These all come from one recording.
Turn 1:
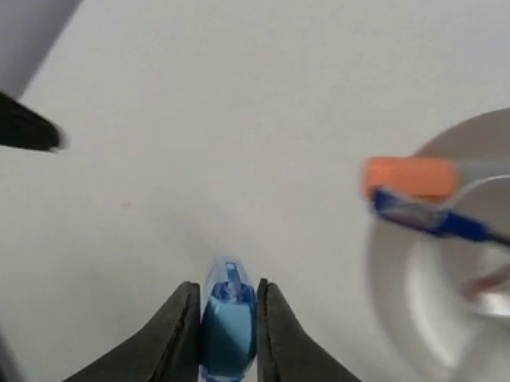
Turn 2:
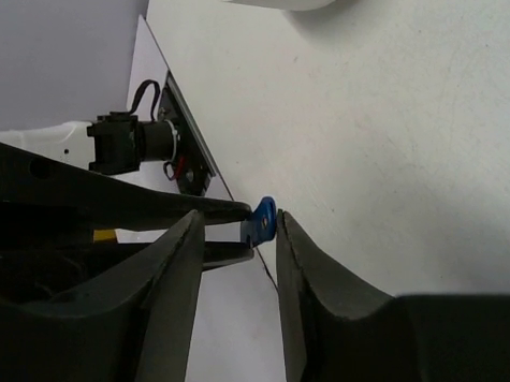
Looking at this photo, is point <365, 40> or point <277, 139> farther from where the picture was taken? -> Point <277, 139>
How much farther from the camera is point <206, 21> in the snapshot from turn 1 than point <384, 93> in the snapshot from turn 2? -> 25.4cm
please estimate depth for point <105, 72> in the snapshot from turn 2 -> About 86.2cm
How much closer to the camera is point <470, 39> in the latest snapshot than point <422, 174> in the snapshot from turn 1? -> 4.7cm
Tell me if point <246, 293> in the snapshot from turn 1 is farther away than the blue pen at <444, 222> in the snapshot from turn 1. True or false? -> False
